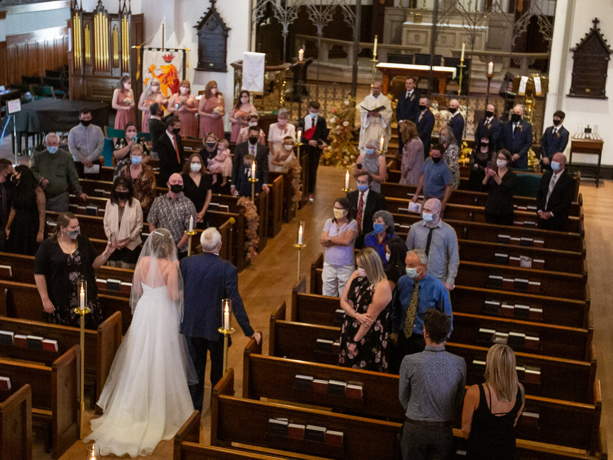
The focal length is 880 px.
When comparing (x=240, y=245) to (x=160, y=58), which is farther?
(x=160, y=58)

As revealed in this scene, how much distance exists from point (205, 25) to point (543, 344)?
10.5 metres

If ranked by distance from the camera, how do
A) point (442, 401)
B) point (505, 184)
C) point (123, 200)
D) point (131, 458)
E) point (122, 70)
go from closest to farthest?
point (442, 401)
point (131, 458)
point (123, 200)
point (505, 184)
point (122, 70)

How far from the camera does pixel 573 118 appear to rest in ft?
49.9

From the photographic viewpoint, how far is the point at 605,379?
8002 mm

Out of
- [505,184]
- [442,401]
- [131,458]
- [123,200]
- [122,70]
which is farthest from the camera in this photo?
[122,70]

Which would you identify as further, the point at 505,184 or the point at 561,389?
the point at 505,184

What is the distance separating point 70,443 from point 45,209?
2991mm

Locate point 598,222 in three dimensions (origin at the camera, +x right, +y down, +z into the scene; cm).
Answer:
(425, -12, 1286)

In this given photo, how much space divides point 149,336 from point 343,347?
4.54ft

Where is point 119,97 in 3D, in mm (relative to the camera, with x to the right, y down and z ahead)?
(-2794, -1978, 12953)

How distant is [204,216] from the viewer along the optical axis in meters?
9.21

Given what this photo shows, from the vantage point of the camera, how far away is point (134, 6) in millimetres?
15721

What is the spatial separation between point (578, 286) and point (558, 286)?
0.17m

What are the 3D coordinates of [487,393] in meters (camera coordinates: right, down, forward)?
(0.98, 0.88, 4.81)

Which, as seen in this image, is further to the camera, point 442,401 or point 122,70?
point 122,70

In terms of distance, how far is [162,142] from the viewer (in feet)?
32.5

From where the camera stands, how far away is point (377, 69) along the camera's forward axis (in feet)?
56.0

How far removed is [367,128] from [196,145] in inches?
110

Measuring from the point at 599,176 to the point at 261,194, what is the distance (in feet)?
23.5

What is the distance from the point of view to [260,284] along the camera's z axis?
9507mm

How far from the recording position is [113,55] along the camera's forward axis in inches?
604

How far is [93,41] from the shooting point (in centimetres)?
1534
